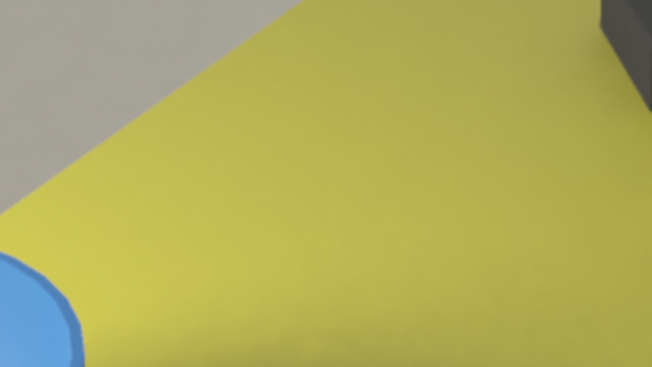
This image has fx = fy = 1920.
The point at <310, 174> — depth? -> 71.1 centimetres
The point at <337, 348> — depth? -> 59.6 centimetres
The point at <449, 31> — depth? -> 83.7 centimetres
